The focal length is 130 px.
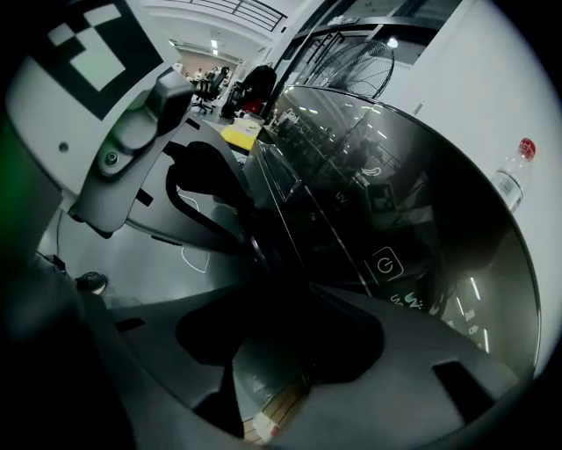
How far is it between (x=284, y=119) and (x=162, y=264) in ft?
2.927

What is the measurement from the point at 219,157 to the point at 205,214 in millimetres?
979

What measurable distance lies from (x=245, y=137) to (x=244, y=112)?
927 mm

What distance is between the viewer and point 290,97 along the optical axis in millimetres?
166

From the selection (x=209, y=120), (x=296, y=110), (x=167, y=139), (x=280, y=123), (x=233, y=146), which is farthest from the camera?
(x=209, y=120)

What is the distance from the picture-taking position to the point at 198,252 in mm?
739

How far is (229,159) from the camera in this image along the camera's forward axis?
0.118 meters

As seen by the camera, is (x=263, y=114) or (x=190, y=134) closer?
(x=190, y=134)

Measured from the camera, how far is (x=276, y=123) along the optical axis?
19.5 centimetres

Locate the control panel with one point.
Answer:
(386, 263)

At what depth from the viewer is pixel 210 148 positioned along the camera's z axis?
98 mm

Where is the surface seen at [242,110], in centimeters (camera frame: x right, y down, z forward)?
(-81.1, -231.9, 226.0)

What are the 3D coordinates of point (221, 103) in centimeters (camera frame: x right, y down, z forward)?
(-202.3, -398.6, 340.5)

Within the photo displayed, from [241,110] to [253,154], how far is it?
3.139 meters

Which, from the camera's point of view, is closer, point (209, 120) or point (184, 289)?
point (184, 289)

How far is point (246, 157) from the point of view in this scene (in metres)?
0.777

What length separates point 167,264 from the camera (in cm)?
60.6

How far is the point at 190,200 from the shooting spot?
36.88 inches
